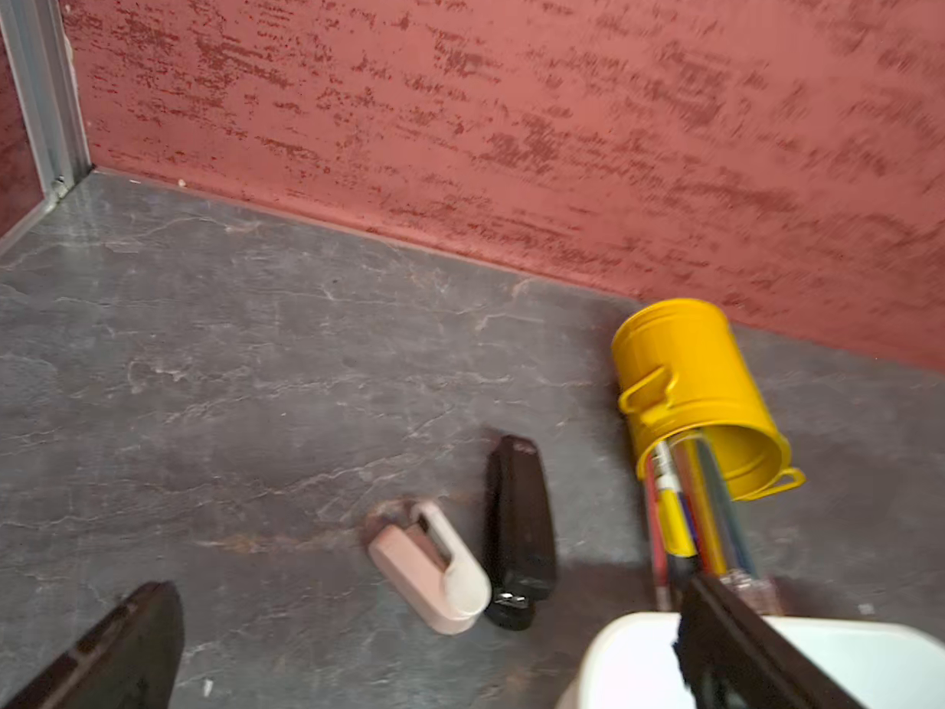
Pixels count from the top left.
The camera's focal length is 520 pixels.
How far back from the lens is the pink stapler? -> Approximately 0.285 m.
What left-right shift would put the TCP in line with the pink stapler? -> It comes to 0.001 m left.
